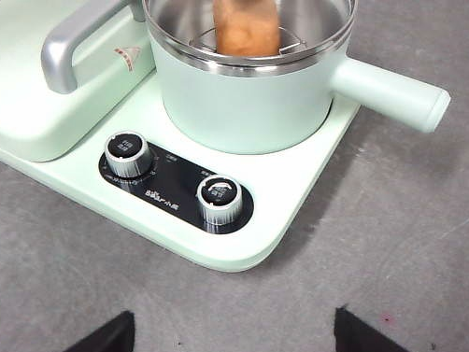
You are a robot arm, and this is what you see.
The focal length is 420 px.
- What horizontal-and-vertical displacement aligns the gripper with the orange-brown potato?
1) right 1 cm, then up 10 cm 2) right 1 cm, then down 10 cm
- 1
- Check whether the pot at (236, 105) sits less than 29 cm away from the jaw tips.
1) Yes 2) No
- 1
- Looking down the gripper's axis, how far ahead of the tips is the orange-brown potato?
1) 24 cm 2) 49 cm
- 1
